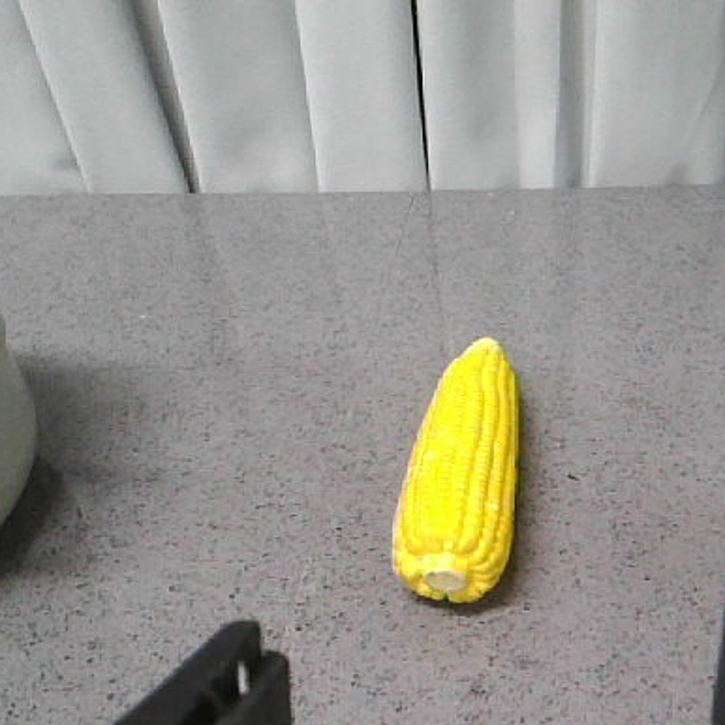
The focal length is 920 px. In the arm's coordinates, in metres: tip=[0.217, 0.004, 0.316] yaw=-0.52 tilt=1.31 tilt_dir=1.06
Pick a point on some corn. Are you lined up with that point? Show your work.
Corn: at (453, 524)
Where the gripper would land, going straight down: below the image
Offset right in the image ~ -0.025 m
Offset up in the image ~ 0.209 m
Image right, in the arm's axes = (cos(yaw), sin(yaw)) = (cos(-0.52), sin(-0.52)) = (0.868, -0.497)
Image up, in the arm's axes = (-sin(yaw), cos(yaw)) = (0.497, 0.868)
Move = offset right * image right + offset up * image up = -0.025 * (0.868, -0.497) + 0.209 * (0.497, 0.868) = (0.082, 0.194) m
Goal = tip + move = (0.217, 0.004) + (0.082, 0.194) = (0.299, 0.198) m
Length of the move = sqrt(0.082**2 + 0.194**2) = 0.211 m
Lined up (within 0.02 m)? 0.211 >= 0.02, so no
